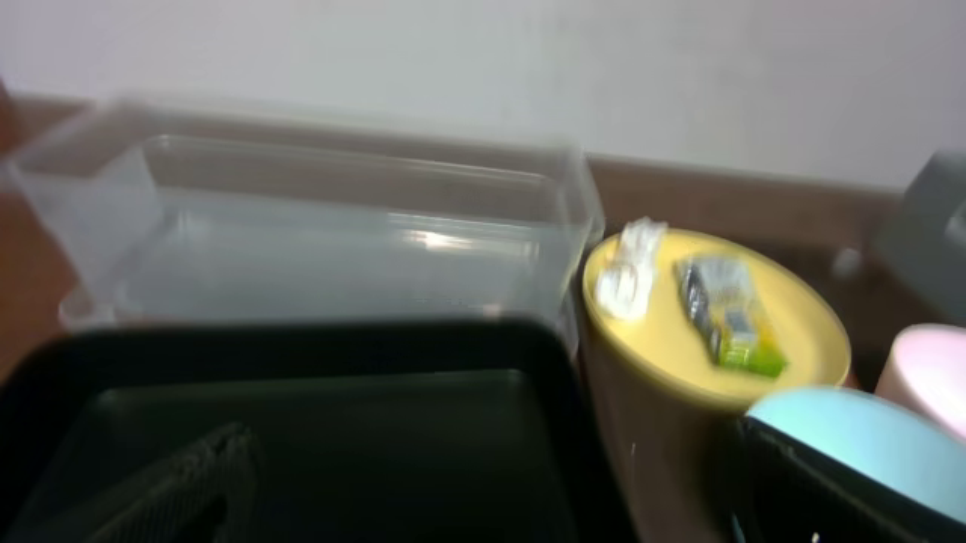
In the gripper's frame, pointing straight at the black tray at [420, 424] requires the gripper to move down.
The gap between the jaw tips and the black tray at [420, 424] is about 18.7 cm.
